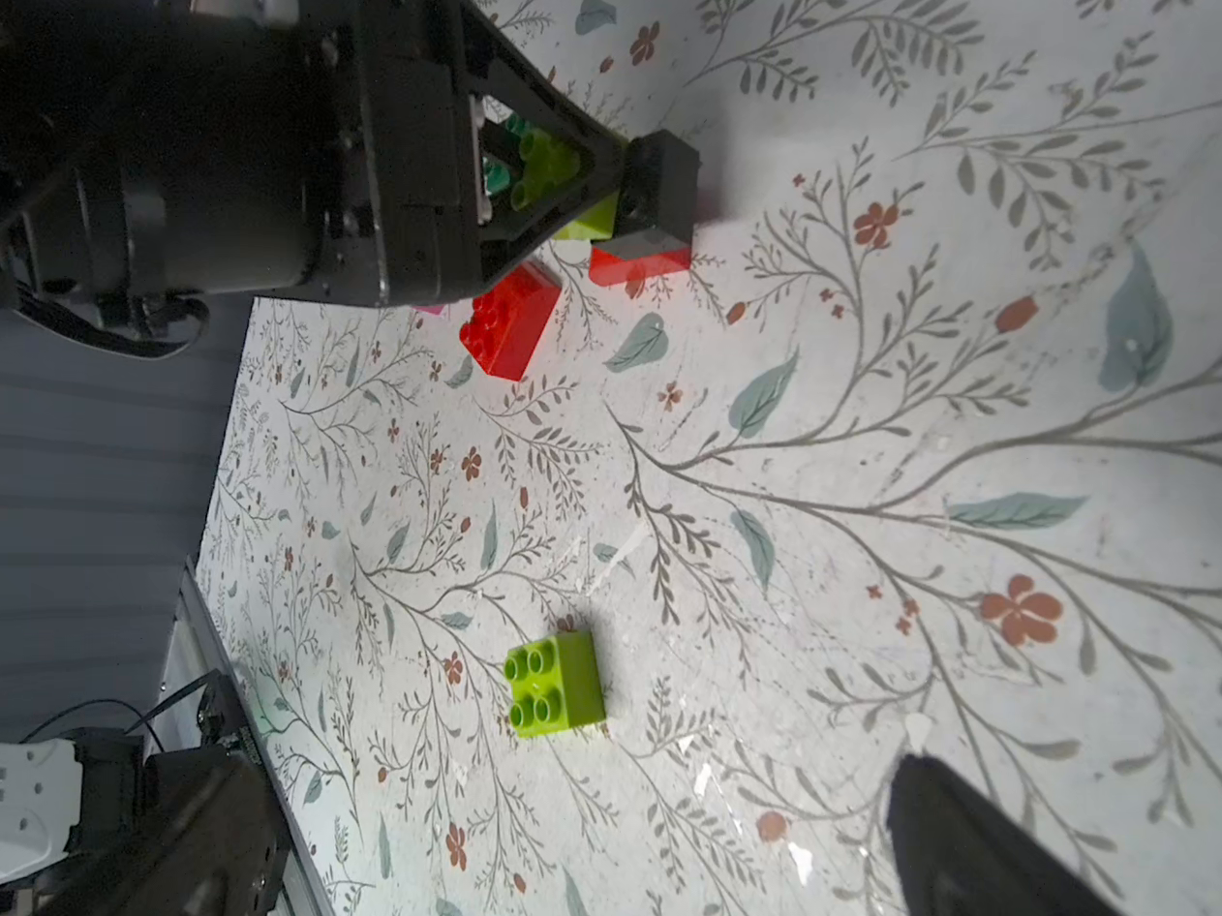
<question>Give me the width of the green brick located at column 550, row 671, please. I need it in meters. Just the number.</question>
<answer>0.036</answer>
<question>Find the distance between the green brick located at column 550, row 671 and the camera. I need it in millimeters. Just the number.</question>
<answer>249</answer>
